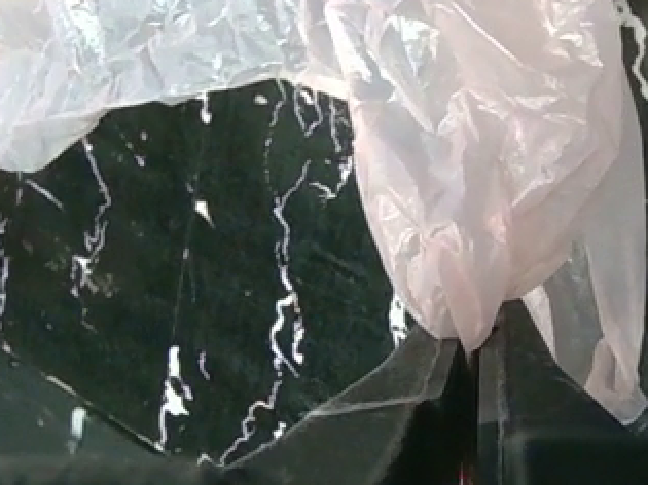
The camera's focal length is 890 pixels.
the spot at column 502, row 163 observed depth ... 161 mm
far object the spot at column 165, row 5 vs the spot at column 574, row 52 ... The spot at column 165, row 5
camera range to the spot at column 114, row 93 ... 245 mm
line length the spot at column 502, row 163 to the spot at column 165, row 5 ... 105 mm
